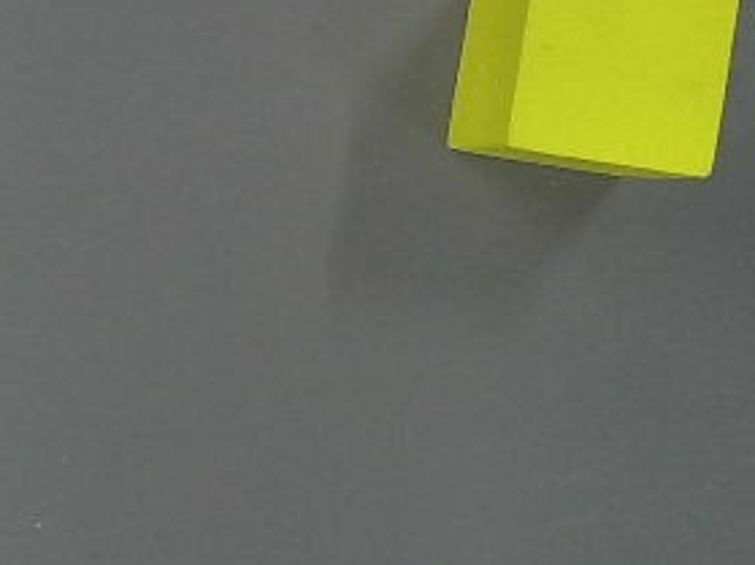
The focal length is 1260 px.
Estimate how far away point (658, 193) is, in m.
0.340
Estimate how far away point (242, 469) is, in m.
0.334
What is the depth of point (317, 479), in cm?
33.5
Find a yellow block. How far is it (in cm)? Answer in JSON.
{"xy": [599, 47], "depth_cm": 28.8}
